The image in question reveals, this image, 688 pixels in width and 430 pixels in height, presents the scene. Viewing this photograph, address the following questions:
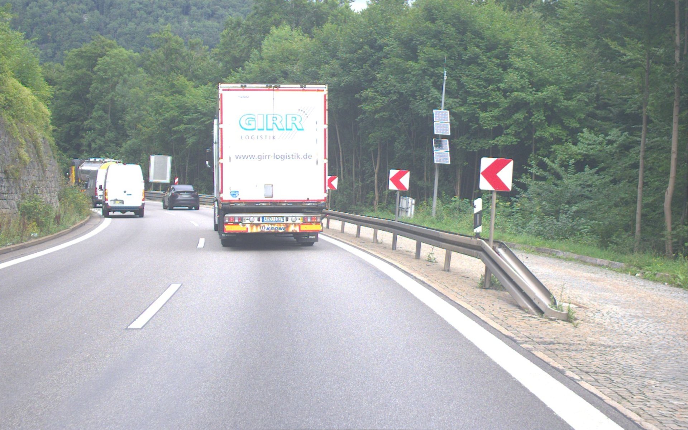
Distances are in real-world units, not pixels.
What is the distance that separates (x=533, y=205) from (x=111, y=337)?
143ft

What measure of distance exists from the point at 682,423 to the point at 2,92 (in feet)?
116

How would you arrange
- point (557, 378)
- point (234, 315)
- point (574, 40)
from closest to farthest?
1. point (557, 378)
2. point (234, 315)
3. point (574, 40)

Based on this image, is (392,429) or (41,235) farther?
(41,235)

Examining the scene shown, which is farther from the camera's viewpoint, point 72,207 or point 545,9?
point 545,9

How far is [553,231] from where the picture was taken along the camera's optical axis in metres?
47.3

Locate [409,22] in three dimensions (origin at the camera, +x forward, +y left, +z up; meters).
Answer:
(72.70, -4.01, 11.09)

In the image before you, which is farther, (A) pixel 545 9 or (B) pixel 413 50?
(A) pixel 545 9

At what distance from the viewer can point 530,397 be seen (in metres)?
9.09

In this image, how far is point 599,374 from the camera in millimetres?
10550

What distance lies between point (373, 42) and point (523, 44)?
13681 millimetres

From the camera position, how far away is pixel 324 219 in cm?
2814

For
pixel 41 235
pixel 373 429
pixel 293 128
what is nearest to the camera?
pixel 373 429

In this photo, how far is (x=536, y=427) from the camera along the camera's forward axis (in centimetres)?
797

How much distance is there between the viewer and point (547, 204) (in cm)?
5894

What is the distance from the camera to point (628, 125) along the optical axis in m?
63.0

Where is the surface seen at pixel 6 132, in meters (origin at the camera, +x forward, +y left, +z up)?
(37.14, 10.13, 2.36)

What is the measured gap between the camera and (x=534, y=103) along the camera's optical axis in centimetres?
7280

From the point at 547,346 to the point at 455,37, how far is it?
5809cm

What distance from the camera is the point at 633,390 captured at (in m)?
9.87

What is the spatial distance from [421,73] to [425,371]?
6063 cm

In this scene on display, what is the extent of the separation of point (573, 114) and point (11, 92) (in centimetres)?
3421

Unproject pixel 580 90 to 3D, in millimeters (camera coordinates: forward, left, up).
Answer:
(67856, -13197, 6571)
